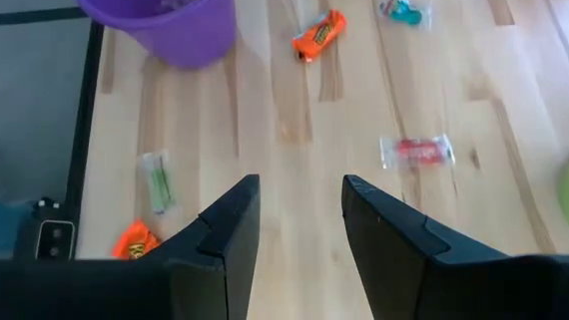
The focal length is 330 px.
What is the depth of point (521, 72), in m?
0.378
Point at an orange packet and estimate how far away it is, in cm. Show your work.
Location: (310, 42)
Endpoints: (296, 54), (344, 16)
Size in pixels = √((344 - 296)² + (54 - 16)²) = 61 px
Physical size ≈ 8.0 cm
Depth = focal length · physical size / size in pixels = 330 · 8.0 / 61 = 43.3 cm
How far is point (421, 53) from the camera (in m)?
0.397
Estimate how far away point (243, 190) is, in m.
0.092
